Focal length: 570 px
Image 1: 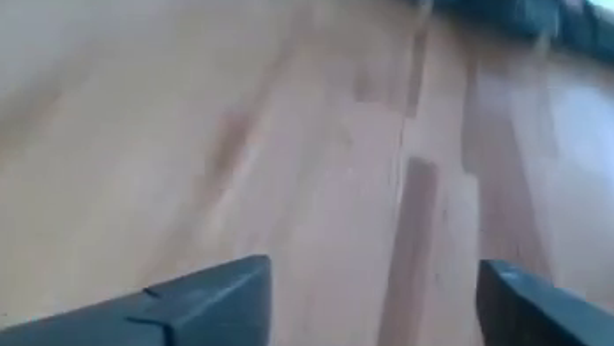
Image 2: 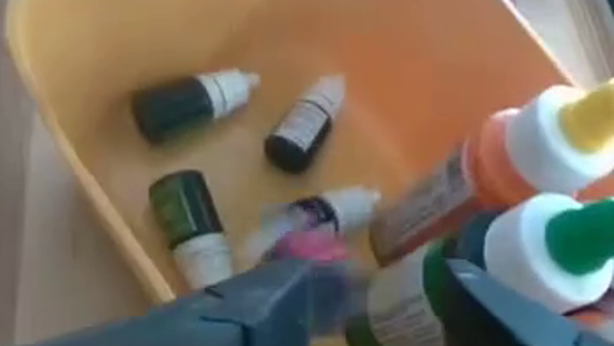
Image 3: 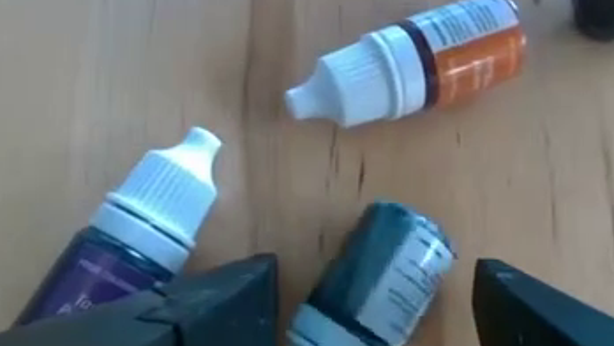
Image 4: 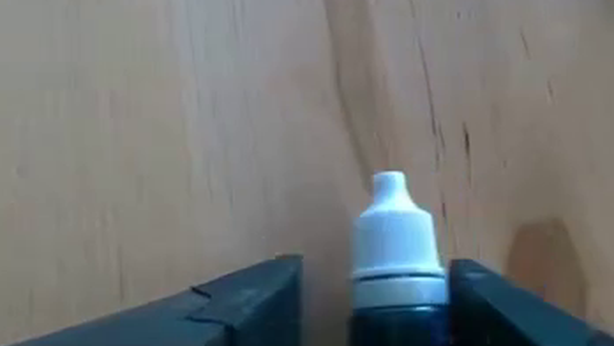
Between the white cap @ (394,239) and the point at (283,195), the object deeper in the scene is the point at (283,195).
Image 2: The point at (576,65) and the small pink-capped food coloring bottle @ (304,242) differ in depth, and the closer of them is the small pink-capped food coloring bottle @ (304,242).
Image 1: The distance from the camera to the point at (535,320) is 80 millimeters.
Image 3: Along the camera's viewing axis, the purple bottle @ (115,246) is 88 millimeters out.
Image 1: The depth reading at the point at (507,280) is 91 millimeters.
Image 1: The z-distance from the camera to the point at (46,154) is 272 millimeters.
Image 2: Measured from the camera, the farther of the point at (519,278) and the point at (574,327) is the point at (519,278).
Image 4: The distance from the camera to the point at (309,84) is 118 millimeters.
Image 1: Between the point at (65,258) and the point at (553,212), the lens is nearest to the point at (65,258).
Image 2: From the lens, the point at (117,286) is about 188 millimeters away.
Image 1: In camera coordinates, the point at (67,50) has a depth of 334 millimeters.
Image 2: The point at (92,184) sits 147 millimeters from the camera.
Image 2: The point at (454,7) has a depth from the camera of 200 millimeters.
